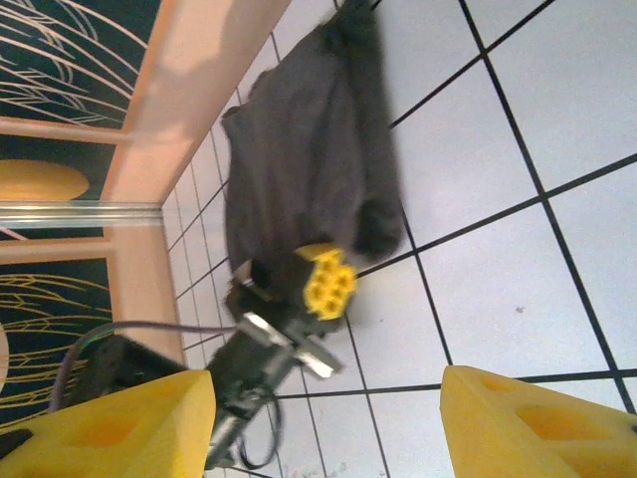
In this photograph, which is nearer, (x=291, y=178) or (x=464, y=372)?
(x=464, y=372)

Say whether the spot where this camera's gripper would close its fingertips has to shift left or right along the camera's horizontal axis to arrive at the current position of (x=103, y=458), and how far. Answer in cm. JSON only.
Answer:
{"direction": "left", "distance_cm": 3.3}

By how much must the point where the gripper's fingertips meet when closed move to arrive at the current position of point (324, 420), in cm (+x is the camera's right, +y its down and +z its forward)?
(0.5, 14.9, 31.2)

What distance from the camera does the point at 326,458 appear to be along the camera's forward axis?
40.6cm

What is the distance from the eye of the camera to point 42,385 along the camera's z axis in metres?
0.668

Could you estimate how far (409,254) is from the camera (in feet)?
0.998

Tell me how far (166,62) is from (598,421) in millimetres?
534

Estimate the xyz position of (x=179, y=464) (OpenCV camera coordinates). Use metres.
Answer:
(-0.026, 0.042, 0.073)

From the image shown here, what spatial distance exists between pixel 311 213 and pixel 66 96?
1.283 feet

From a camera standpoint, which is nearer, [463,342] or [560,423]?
[560,423]

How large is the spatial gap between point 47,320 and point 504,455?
2.719ft

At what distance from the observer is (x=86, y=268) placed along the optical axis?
76.2 centimetres

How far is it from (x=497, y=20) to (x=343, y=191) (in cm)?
14.5

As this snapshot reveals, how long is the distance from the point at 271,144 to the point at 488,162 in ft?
0.649

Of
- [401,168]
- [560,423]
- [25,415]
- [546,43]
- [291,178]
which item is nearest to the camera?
[560,423]

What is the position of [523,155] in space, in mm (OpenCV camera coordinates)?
(122, -52, 232)

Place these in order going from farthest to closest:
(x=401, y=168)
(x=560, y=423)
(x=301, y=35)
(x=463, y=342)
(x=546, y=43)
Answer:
(x=301, y=35) → (x=401, y=168) → (x=463, y=342) → (x=546, y=43) → (x=560, y=423)

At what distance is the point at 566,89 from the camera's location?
0.211 meters

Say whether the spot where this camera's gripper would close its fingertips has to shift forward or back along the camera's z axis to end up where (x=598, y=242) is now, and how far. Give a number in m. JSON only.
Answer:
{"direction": "forward", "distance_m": 0.110}

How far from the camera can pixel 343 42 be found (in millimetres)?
302

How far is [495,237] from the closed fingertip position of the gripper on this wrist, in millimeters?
194

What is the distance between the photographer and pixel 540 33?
0.220 metres

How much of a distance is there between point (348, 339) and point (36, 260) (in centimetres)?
65.7

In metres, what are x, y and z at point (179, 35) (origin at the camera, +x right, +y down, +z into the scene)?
(-0.157, -0.235, 0.441)

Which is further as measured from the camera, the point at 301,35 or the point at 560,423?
the point at 301,35

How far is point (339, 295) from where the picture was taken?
1.040 feet

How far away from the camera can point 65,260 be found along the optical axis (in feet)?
2.447
